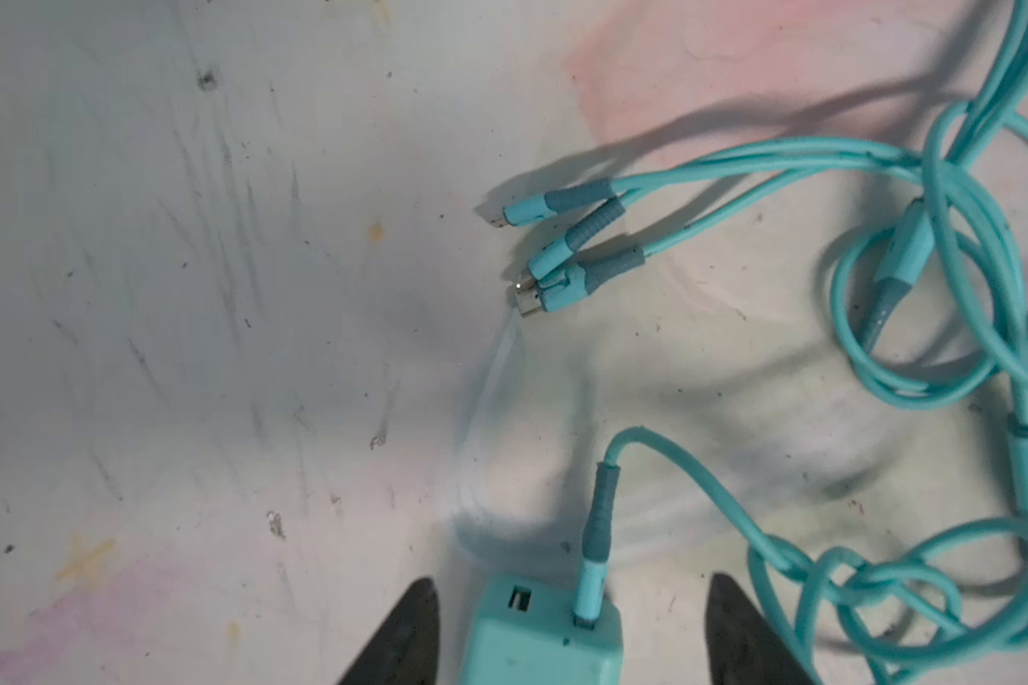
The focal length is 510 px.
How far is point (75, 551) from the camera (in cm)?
16.6
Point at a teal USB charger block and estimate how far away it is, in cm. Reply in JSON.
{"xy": [544, 666], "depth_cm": 12.6}
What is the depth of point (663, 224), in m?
0.155
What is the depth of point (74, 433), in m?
0.167
